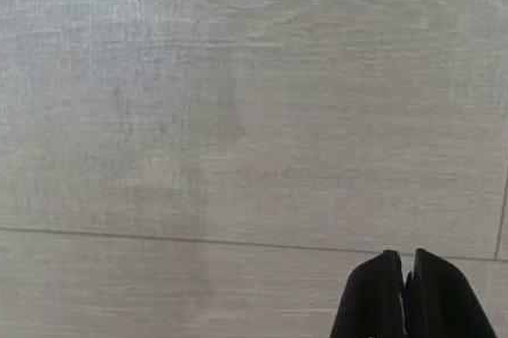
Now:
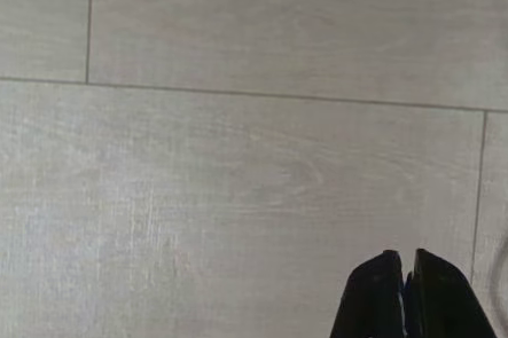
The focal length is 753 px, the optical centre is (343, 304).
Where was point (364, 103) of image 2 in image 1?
out of view
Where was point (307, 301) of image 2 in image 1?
[303, 166]
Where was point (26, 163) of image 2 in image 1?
out of view
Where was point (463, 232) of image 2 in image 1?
out of view
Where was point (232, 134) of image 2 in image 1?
out of view
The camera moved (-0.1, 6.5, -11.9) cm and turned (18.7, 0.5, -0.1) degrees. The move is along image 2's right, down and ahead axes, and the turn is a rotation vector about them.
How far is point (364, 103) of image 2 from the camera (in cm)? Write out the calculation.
Same point in image 1: out of view, so can't triangulate
Depth ~ 54.0 cm
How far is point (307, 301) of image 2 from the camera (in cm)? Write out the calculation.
Same point in image 1: (303, 166)
Lens distortion: small
Corrected for the turn = (303, 166) rotated by (-18.7, -0.5, 0.1) degrees = (297, 414)
Disparity in y = 414 - 301 = 113 px
Pixels from centre = 414 - 304 = 110 px
Depth = (focal length * move down - pixels from centre * move ahead) / disparity = (753 * 6.5 - 110 * (-11.9)) / 113 = (4894.5 - (-1309)) / 113 = 6203.5 / 113 = 54.9 cm
